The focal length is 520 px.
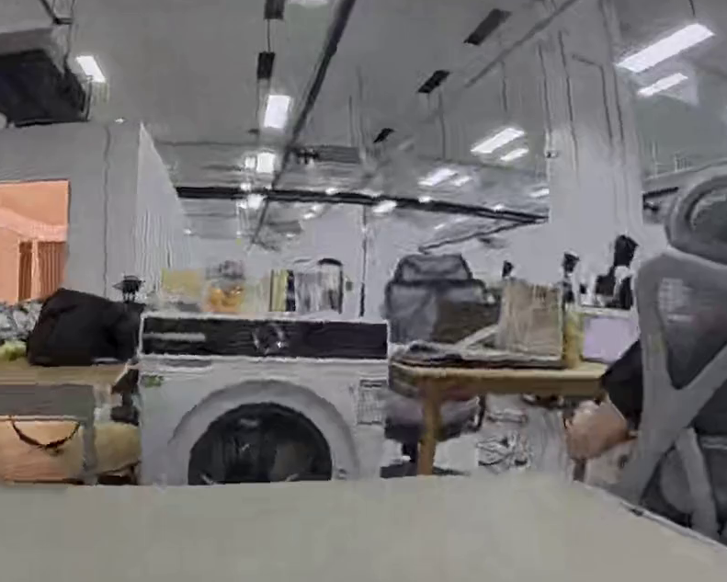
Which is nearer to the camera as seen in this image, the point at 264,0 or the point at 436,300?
the point at 436,300

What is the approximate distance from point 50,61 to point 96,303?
15.139 ft

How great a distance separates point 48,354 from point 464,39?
8.05 meters

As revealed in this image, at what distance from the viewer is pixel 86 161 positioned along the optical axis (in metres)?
5.46

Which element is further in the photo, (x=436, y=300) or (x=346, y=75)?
(x=346, y=75)

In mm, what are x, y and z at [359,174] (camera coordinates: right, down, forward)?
(-7, -1973, 8870)

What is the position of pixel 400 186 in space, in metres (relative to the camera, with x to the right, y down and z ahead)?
(0.681, -1.808, 9.109)

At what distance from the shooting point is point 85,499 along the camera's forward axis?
2.206 ft

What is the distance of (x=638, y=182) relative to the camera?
6221mm

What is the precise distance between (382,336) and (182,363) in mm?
469

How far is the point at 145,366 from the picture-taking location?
3.526ft

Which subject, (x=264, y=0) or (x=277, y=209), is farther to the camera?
(x=277, y=209)

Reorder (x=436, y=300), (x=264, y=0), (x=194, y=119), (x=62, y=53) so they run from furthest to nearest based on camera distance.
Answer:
1. (x=194, y=119)
2. (x=264, y=0)
3. (x=62, y=53)
4. (x=436, y=300)

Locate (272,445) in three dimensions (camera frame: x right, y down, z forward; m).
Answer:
(-0.210, 0.368, 1.200)

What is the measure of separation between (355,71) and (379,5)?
5.903ft

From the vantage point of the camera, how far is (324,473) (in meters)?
1.21

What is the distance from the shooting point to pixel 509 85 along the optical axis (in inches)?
289.14

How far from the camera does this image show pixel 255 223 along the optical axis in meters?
8.10

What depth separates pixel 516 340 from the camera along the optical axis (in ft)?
4.50

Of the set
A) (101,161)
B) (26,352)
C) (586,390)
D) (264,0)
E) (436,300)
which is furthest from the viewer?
(264,0)

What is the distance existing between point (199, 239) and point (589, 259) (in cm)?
559.1

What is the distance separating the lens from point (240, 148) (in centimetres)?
820.1

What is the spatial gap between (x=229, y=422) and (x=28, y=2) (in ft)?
22.52
